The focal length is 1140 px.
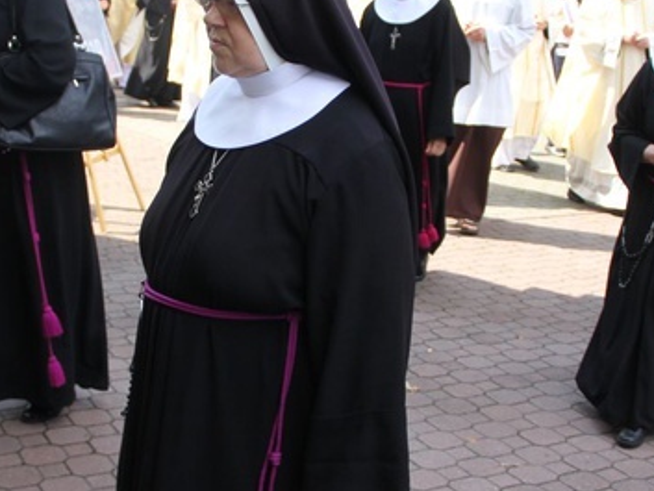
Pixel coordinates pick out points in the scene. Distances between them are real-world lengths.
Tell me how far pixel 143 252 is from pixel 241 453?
0.55 m

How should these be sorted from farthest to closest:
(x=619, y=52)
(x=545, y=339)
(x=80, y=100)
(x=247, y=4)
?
1. (x=619, y=52)
2. (x=545, y=339)
3. (x=80, y=100)
4. (x=247, y=4)

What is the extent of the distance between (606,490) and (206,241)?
288 centimetres

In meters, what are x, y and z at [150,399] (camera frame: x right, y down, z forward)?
(-0.41, 0.36, 2.67)

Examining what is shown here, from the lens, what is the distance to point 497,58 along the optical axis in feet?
30.2

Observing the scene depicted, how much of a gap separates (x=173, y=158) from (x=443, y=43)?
452cm

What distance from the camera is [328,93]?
2498mm

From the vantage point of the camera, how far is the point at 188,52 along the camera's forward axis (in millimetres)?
12384

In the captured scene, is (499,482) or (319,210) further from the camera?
(499,482)

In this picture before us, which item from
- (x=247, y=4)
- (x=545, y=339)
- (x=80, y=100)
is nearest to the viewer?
(x=247, y=4)

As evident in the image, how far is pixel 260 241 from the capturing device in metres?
2.44

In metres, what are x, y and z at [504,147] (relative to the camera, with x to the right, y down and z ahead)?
(1.89, -1.04, 12.20)

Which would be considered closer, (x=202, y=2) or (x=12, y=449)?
(x=202, y=2)

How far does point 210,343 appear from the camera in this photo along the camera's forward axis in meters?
2.56

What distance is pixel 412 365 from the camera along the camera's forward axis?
242 inches

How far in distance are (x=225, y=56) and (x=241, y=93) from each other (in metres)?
0.13

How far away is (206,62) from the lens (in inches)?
481

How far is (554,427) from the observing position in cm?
540

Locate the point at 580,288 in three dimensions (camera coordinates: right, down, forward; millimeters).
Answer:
(1757, 296, 7936)

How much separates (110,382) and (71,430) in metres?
0.42

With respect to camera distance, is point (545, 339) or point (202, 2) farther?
point (545, 339)

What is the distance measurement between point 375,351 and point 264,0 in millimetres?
772

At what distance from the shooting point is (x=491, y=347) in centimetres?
653
